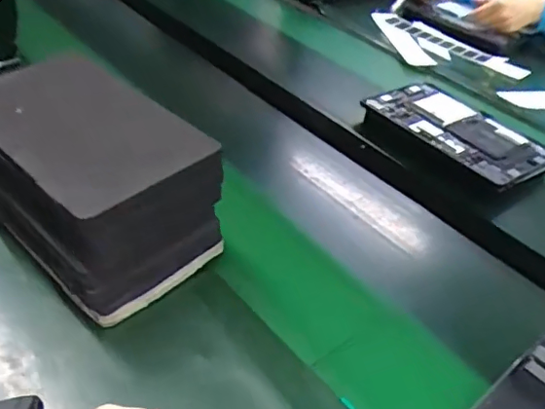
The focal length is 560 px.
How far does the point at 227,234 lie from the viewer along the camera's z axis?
622 mm

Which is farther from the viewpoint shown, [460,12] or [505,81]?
[460,12]

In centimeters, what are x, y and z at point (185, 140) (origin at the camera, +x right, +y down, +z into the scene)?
(-8.9, -6.5, 56.5)

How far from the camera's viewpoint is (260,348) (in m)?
0.529

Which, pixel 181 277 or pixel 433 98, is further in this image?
pixel 433 98

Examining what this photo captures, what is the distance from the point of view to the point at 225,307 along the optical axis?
566mm

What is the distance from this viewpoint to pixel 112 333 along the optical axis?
53.0 centimetres

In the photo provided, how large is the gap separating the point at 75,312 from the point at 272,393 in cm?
20.8

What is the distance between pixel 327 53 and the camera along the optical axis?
3.873ft

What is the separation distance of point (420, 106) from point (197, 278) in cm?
51.9

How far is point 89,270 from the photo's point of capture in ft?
1.537

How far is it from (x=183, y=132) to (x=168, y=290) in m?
0.162

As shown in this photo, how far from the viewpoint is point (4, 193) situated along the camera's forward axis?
53.5 cm

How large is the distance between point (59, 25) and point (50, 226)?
0.923m

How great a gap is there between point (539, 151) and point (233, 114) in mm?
539

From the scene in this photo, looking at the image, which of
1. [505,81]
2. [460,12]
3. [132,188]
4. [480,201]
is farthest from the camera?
[460,12]

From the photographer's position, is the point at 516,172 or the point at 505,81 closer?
the point at 516,172

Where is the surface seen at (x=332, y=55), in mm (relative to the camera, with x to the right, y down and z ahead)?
(123, -307, 1163)

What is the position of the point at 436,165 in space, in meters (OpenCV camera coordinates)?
(0.238, -0.057, 0.828)

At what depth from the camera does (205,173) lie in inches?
20.01

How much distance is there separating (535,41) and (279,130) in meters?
0.560

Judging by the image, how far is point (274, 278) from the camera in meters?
0.609

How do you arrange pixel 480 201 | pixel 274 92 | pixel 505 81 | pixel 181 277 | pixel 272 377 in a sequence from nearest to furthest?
pixel 272 377
pixel 181 277
pixel 480 201
pixel 274 92
pixel 505 81
